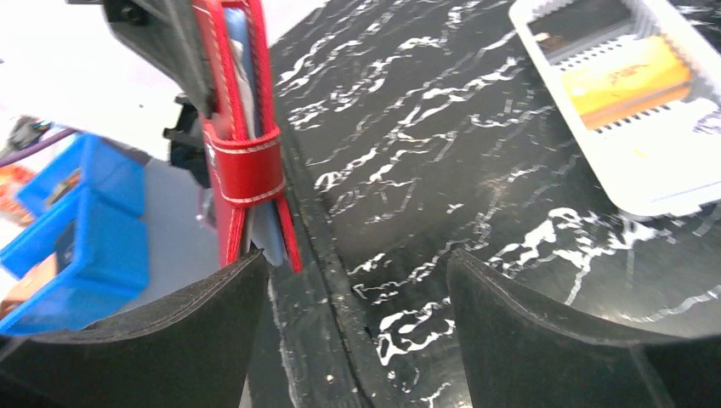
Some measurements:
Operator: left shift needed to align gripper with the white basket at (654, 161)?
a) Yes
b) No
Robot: b
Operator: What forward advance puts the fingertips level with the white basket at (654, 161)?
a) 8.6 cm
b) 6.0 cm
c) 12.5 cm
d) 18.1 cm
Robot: c
